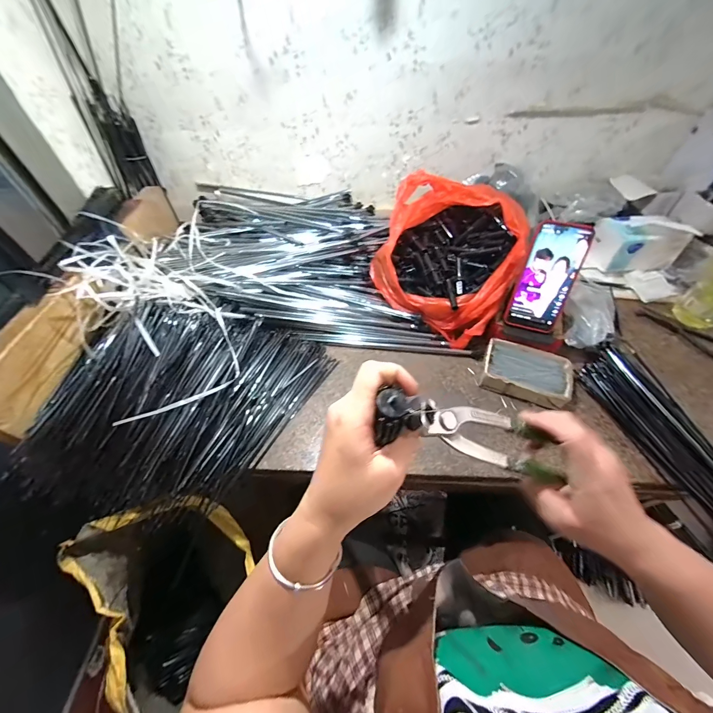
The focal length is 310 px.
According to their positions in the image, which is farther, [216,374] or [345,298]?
[345,298]

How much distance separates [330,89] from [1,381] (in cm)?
73.8

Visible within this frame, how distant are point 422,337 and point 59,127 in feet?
2.47

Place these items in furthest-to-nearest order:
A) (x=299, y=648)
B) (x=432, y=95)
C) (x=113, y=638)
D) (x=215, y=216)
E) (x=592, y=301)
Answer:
(x=215, y=216) → (x=432, y=95) → (x=592, y=301) → (x=113, y=638) → (x=299, y=648)

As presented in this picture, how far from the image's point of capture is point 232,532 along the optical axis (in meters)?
0.54

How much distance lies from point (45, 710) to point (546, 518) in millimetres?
1776

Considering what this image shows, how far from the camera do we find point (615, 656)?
0.21 m

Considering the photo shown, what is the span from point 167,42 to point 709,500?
44.17 inches

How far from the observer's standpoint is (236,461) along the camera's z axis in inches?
17.70

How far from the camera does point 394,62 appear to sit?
1.916ft

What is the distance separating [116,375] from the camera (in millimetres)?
471

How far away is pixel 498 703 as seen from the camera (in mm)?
186

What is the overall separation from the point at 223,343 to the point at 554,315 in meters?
0.55

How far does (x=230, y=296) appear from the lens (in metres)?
0.58

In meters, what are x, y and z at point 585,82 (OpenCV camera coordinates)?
(0.449, -0.536, 0.604)

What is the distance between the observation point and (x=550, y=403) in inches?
19.00

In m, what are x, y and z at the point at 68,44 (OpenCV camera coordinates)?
(-0.512, -0.556, 0.549)

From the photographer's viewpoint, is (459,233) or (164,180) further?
(164,180)

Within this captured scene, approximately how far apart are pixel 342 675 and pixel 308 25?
99.3 cm

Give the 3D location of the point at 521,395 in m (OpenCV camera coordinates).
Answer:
(0.266, 0.062, 0.497)

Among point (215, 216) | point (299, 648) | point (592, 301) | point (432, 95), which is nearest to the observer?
point (299, 648)

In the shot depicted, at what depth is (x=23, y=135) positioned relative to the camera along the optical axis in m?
0.49

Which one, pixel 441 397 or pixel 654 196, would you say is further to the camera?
pixel 654 196
